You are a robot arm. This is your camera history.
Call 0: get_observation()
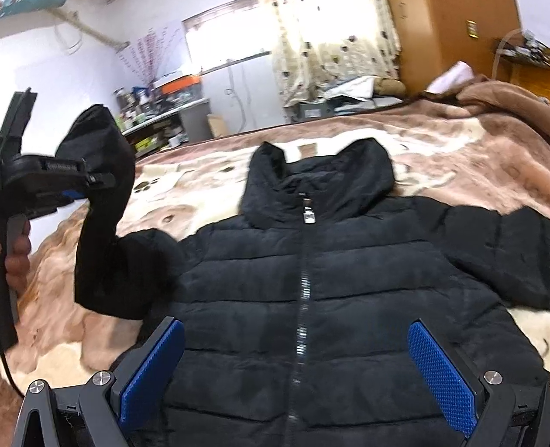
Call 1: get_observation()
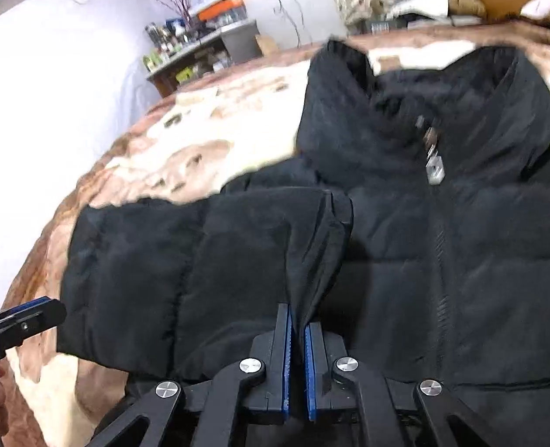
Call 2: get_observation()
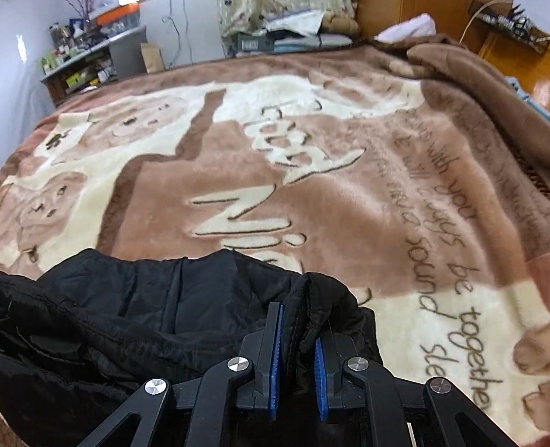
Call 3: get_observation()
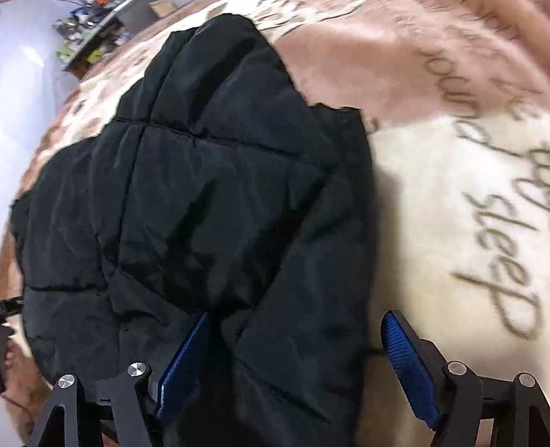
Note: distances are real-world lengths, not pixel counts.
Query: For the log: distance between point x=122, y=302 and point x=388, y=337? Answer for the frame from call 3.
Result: 15.3 centimetres.
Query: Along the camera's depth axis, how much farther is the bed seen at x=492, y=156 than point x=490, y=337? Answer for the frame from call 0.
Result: 29.6 centimetres.
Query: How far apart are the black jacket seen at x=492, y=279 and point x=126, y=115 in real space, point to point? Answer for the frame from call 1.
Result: 188.8 centimetres.
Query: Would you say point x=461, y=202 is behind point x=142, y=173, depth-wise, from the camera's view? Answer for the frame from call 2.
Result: No.
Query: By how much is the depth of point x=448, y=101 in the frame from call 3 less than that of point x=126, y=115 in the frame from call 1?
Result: 129.6 centimetres.
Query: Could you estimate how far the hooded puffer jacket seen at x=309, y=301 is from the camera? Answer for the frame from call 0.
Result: 30.6 centimetres.
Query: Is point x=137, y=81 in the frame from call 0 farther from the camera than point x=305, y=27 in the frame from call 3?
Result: Yes.
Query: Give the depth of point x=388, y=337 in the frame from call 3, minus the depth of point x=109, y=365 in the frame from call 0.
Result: -20.4 centimetres.
